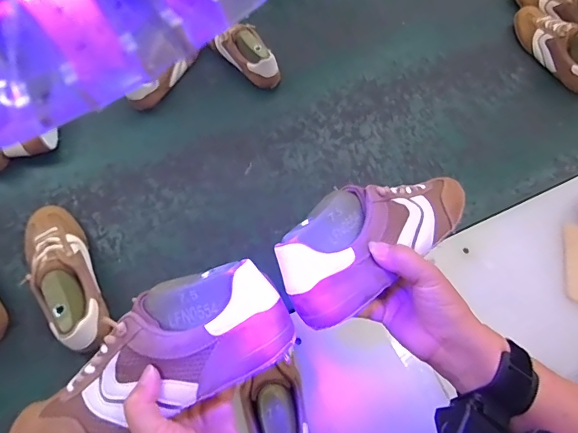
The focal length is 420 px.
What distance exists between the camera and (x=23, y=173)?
818 millimetres

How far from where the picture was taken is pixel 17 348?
698 millimetres

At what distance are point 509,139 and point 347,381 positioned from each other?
0.566 meters

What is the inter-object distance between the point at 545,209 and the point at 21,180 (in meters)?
0.944

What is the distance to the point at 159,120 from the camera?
858 mm

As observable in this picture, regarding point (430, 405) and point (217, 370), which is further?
point (430, 405)

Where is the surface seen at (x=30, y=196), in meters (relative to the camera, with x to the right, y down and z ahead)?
(-0.467, -0.041, 0.796)

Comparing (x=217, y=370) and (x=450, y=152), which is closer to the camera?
(x=217, y=370)

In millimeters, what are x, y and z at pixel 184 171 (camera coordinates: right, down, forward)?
(-195, -88, 794)

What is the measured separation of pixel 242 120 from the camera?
0.846 meters

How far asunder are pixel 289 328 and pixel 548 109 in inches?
30.51

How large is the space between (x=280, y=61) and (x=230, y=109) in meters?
0.175

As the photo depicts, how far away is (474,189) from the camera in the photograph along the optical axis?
747mm

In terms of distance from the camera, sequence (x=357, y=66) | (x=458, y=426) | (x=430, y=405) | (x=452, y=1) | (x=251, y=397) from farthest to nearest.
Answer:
1. (x=452, y=1)
2. (x=357, y=66)
3. (x=430, y=405)
4. (x=251, y=397)
5. (x=458, y=426)

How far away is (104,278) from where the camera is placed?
71.9cm

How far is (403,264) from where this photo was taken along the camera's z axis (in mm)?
358

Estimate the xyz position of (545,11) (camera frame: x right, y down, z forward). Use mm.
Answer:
(612, -489, 905)

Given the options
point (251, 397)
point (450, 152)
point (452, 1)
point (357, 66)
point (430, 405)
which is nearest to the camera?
point (251, 397)

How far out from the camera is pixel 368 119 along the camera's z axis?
837 millimetres

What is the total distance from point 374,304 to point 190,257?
0.424 meters

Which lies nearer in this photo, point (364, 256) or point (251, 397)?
point (364, 256)

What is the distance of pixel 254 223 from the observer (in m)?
0.736

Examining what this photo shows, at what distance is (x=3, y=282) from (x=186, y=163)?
1.138 ft
